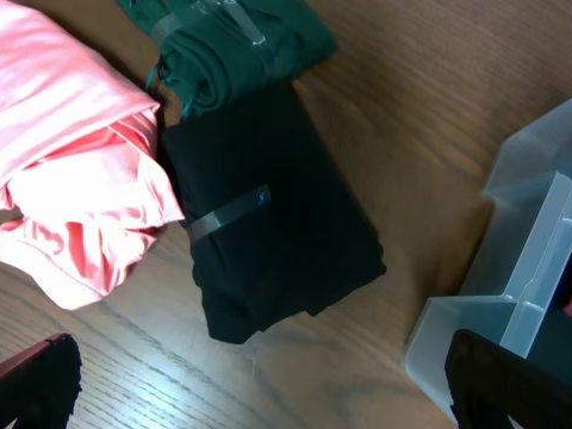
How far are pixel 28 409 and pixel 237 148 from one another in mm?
232

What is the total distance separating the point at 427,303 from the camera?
0.337 meters

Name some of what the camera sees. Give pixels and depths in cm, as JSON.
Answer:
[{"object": "black folded garment", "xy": [271, 215], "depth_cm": 28.2}]

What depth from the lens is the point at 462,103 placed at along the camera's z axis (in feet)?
1.198

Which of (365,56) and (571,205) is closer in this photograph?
(571,205)

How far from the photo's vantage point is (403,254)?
1.117ft

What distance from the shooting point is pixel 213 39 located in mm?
291

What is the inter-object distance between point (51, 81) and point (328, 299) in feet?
0.851

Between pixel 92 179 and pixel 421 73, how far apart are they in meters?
0.297

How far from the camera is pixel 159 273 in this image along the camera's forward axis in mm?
309

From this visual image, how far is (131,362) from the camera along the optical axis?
0.981ft

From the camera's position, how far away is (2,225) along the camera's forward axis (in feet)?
0.945

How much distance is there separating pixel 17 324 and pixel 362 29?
0.390 meters

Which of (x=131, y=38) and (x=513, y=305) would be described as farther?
(x=131, y=38)

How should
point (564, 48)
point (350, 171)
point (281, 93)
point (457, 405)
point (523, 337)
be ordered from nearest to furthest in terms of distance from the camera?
point (457, 405), point (523, 337), point (281, 93), point (350, 171), point (564, 48)

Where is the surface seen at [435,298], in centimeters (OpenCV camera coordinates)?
(12.4, 7.0, 33.2)

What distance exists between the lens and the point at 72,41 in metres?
0.289

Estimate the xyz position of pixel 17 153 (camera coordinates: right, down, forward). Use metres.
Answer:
(-0.187, -0.043, 0.253)
